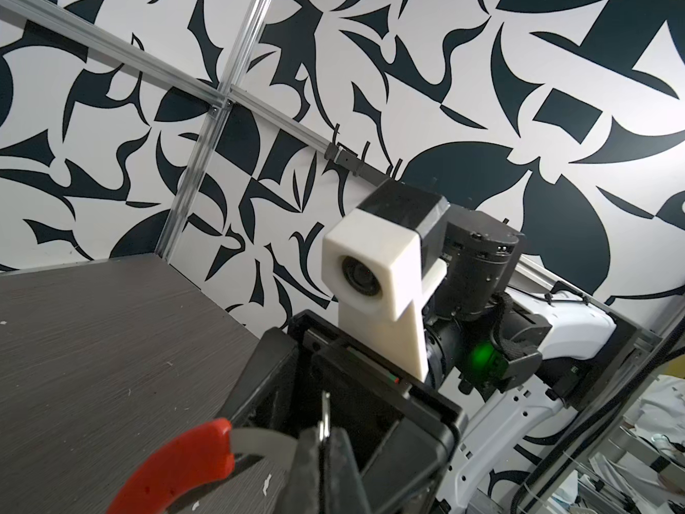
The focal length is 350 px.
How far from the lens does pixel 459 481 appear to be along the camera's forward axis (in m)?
0.45

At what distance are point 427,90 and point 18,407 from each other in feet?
2.74

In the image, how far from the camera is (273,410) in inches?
6.70

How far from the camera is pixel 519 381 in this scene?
0.28 meters

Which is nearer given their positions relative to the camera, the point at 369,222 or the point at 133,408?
the point at 369,222

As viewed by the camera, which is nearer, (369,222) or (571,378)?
(369,222)

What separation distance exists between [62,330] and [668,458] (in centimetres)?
106.3

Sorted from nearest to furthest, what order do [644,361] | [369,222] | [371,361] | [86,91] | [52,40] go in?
1. [369,222]
2. [371,361]
3. [52,40]
4. [86,91]
5. [644,361]

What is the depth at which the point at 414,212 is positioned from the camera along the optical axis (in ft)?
0.42

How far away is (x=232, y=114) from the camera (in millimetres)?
862

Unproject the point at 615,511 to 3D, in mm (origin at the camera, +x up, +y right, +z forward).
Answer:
(-680, 774, 1041)

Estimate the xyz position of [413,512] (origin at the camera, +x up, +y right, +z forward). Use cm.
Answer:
(-10.4, 3.1, 15.3)

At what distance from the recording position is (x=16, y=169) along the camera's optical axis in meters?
0.53

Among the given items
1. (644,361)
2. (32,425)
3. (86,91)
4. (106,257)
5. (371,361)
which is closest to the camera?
(371,361)

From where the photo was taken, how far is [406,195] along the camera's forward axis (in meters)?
0.14

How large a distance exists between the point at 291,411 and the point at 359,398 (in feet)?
0.16

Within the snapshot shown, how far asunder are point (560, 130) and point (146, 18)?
788 millimetres

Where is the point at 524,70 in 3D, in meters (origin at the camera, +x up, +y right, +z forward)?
(0.333, 0.346, 0.682)

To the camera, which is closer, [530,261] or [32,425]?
[32,425]

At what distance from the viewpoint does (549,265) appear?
0.70 metres

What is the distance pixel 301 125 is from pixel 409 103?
24.0 cm

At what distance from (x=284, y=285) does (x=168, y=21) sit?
57.0 cm

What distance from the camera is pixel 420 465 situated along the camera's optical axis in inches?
5.37
